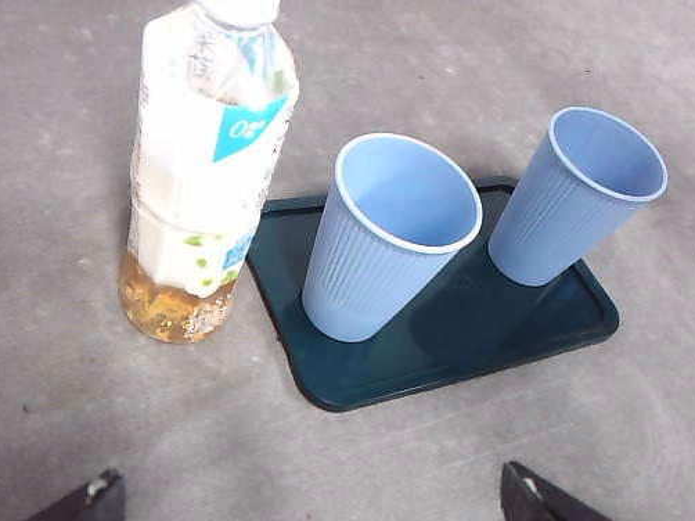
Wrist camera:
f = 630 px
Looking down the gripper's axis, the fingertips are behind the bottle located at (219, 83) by 5.9 inches.
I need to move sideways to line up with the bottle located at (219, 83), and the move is 1.5 inches to the left.
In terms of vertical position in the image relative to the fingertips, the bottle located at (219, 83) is further up.
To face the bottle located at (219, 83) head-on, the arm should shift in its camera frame up.
